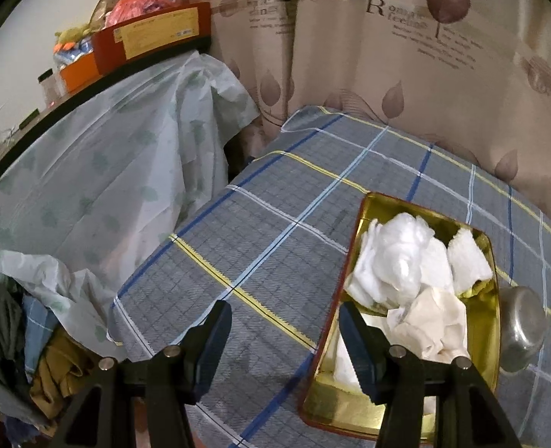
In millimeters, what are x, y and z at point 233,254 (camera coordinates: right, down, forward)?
(-47, 33, 261)

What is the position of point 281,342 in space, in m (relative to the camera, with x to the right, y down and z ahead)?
(0.005, 0.108, 0.196)

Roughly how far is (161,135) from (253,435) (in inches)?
26.95

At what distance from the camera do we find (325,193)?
0.320 meters

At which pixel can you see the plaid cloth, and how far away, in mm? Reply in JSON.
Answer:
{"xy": [273, 222], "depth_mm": 290}

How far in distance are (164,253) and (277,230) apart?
5.59 inches

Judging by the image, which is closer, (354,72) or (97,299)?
(354,72)

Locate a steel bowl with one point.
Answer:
[523,330]

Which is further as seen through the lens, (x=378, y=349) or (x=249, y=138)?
(x=249, y=138)

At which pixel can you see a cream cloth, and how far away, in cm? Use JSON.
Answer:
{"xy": [435, 322], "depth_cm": 13.9}

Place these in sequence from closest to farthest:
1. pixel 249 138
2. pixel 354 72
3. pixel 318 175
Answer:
pixel 318 175 → pixel 354 72 → pixel 249 138

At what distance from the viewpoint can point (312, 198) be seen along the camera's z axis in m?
0.315

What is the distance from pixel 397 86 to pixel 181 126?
1.876 feet

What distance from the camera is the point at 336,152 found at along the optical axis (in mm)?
388

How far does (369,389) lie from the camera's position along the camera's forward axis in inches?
2.48

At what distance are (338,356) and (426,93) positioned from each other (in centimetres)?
49.4

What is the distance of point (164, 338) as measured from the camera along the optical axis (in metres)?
0.196

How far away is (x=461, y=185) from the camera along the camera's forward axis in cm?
33.0

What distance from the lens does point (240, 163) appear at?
896mm

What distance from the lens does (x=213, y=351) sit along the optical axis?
0.083 metres

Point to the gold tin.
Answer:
[481,361]
